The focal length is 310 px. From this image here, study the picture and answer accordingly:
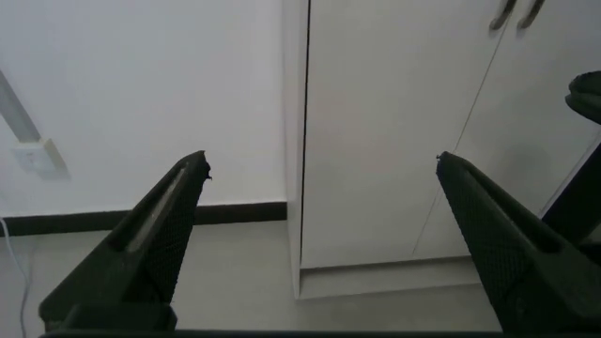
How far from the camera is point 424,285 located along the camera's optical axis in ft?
2.12

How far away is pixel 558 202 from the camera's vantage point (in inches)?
19.52

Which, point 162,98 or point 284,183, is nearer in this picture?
point 162,98

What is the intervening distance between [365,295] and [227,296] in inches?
11.15

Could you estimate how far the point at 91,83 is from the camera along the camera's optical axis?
523 millimetres

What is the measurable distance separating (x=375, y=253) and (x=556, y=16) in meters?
0.40

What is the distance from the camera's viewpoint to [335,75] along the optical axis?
0.32 meters

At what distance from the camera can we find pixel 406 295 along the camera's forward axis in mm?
640

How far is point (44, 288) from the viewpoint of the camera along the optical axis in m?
0.62

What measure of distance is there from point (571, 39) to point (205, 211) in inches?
26.57

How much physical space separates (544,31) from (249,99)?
43.2cm

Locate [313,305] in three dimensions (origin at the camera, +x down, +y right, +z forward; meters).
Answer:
(0.268, 0.026, 0.614)

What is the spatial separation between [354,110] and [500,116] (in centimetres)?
19.5

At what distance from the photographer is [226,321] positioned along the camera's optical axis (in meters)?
0.59

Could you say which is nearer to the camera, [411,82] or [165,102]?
[411,82]

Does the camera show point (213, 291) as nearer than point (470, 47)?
No

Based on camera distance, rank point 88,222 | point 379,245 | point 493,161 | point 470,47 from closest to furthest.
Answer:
point 470,47, point 493,161, point 379,245, point 88,222

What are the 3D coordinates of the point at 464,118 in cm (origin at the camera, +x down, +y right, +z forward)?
(-6.7, 20.7, 38.6)

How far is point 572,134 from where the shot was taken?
41.5 cm

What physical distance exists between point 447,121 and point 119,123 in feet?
1.82

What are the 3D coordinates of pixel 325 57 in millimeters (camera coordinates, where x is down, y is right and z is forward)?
(-115, 26, 310)

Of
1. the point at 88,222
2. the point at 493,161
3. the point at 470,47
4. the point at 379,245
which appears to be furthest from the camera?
the point at 88,222

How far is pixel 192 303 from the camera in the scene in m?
0.61
